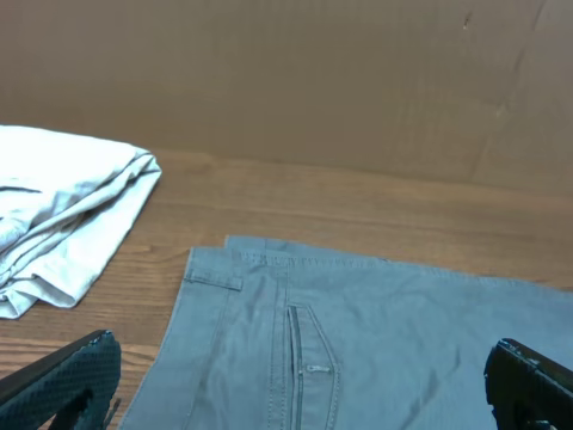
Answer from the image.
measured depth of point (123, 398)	252 mm
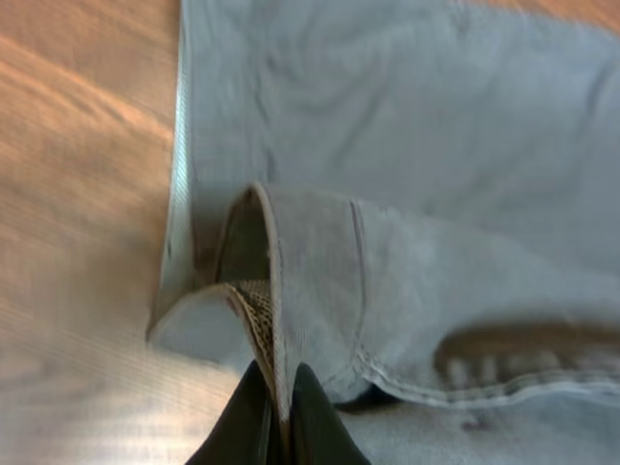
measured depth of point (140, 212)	249 mm
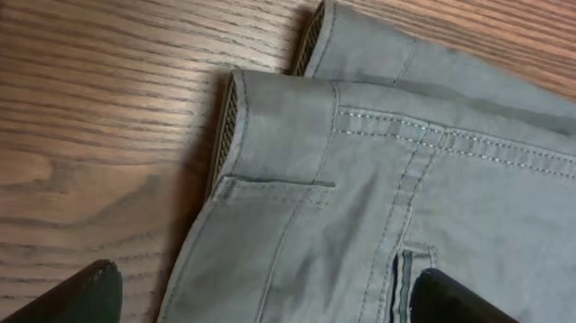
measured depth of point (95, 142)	160 mm
